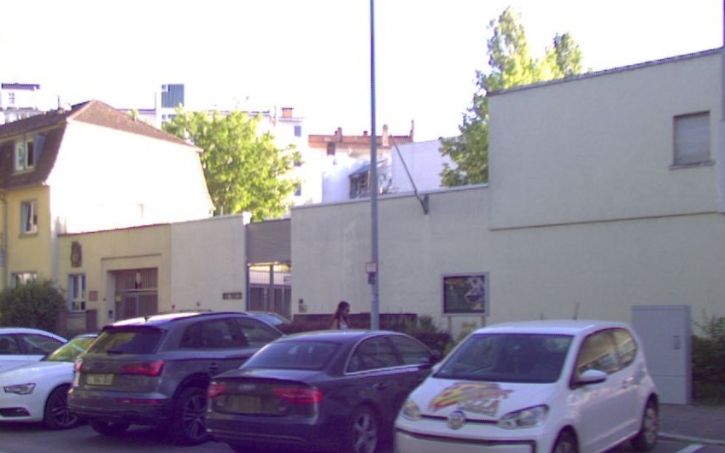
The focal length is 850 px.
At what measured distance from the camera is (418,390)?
852 cm

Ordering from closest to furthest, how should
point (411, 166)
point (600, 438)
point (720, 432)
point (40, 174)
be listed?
1. point (600, 438)
2. point (720, 432)
3. point (40, 174)
4. point (411, 166)

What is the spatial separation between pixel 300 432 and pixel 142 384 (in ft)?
8.86

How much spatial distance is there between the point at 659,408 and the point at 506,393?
2897 millimetres

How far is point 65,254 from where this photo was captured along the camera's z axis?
37.1 m

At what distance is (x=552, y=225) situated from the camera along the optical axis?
24283 millimetres

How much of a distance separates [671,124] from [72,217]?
26276 millimetres

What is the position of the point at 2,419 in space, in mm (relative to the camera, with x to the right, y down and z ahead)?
(-5157, 2669, 11518)

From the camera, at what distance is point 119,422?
1013 cm

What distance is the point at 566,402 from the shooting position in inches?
305

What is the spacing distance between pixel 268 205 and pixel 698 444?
40.5 m

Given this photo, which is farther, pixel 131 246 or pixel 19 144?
pixel 19 144

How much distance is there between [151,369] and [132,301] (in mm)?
26313

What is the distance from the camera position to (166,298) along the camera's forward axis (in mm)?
33271

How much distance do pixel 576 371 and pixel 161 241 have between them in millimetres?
27407

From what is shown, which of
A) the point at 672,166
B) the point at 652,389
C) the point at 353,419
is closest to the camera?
the point at 353,419

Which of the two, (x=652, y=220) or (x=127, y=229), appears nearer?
(x=652, y=220)

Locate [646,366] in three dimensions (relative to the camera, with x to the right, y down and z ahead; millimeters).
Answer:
(3067, 1507, 9660)

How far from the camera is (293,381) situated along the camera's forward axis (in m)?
8.72

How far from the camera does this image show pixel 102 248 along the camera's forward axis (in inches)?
1408

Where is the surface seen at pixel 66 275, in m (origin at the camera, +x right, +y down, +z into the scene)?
(-13.39, 2.11, 37.08)

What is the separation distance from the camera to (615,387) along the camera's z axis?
8686 mm

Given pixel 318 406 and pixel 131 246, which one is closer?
pixel 318 406
